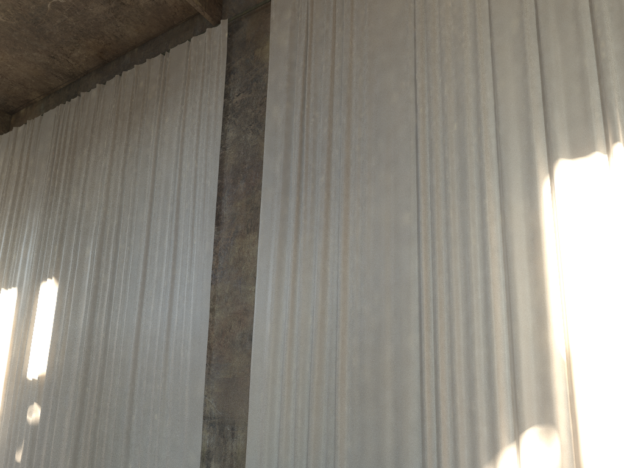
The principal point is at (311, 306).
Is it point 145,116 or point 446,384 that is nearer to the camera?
point 446,384

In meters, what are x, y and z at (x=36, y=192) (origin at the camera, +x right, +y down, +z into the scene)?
(-6.19, -2.57, 12.05)

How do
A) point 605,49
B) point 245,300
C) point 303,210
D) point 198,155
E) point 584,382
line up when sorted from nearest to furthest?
point 584,382
point 605,49
point 303,210
point 245,300
point 198,155

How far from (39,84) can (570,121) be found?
1193 centimetres

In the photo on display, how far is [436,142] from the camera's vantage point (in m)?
6.78

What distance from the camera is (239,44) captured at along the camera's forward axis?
9.55m

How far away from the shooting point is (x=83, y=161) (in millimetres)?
11279

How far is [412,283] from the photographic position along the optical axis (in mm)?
6569

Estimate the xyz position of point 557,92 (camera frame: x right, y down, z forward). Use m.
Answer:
(2.78, -2.42, 6.06)

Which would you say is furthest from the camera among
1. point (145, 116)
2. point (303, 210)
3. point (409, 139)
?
point (145, 116)

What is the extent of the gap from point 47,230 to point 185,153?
410 centimetres

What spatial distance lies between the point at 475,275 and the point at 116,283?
6.49 m

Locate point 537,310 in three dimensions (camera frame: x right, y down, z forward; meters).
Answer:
(2.40, 0.04, 5.71)

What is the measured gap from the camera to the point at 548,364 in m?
5.50

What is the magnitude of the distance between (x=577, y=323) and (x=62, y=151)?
10.9 m

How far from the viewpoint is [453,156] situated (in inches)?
261

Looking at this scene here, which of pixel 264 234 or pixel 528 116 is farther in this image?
pixel 264 234

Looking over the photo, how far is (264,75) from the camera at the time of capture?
903 cm

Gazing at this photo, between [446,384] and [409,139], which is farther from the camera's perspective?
[409,139]

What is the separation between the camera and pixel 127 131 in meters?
10.6

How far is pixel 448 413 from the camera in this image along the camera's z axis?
6.02 metres

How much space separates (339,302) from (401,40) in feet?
12.4

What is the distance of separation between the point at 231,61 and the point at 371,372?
6362 mm
